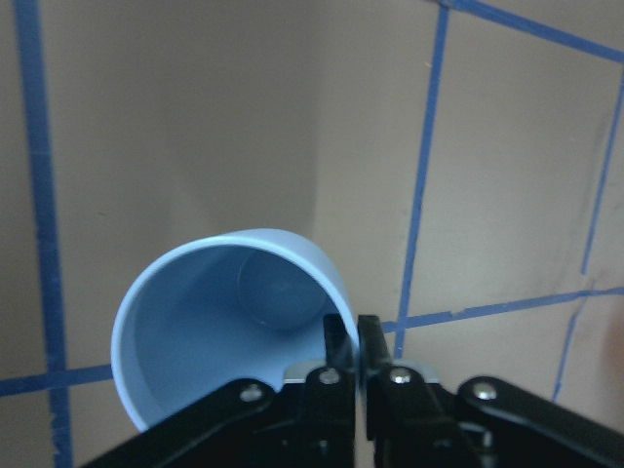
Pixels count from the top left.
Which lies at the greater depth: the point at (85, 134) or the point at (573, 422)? the point at (85, 134)
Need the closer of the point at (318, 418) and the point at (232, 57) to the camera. the point at (318, 418)
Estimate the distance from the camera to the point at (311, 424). 8.9 cm
